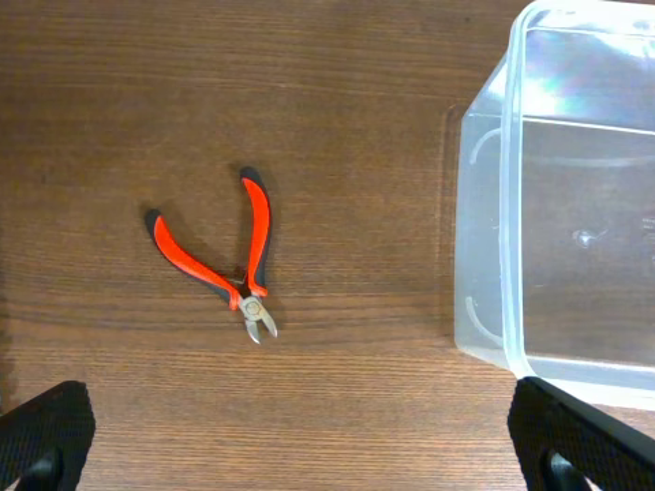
Could you estimate how far the orange pliers is from the fingertips of the gripper, in inches? Leave out the unit.
=> 7.1
so is the container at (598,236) left of the tool tip or what
=> Nope
What is the projected distance from the fingertips to the container along the approach direction, in inches? Leave out the unit.
=> 7.7
